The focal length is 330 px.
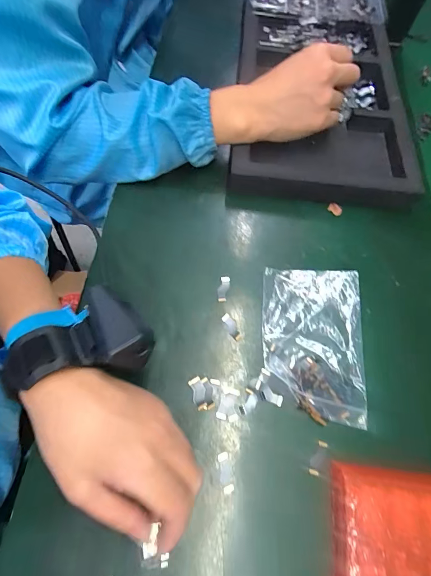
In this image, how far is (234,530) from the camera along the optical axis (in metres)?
0.256

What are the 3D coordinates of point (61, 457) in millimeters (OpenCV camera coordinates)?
(-93, 102, 201)

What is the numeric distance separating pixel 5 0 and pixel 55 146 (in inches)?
4.52

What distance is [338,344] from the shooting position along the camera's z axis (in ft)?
1.051

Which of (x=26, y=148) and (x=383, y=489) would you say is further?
(x=26, y=148)

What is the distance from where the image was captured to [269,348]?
0.314m

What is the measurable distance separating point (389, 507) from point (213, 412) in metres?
0.150

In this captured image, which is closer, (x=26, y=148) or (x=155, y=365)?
(x=155, y=365)

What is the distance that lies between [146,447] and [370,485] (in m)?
0.175

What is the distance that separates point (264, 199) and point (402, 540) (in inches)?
13.48

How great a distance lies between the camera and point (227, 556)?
0.815ft

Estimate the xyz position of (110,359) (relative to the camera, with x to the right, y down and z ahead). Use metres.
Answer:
(-0.071, 0.048, 0.225)

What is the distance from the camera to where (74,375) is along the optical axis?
0.223 m

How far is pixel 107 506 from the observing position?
205 mm

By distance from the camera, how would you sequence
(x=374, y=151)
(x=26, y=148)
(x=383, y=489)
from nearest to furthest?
1. (x=383, y=489)
2. (x=26, y=148)
3. (x=374, y=151)

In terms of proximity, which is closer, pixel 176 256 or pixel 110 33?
pixel 176 256

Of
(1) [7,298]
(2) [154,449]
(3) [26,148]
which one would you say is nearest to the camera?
(2) [154,449]

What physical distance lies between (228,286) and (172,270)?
61mm

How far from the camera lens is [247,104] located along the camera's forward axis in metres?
0.357

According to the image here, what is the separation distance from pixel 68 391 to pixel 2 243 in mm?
150

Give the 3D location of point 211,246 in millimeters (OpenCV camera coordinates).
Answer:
(-5, -46, 364)

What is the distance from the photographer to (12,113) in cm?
32.6

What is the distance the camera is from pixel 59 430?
204mm
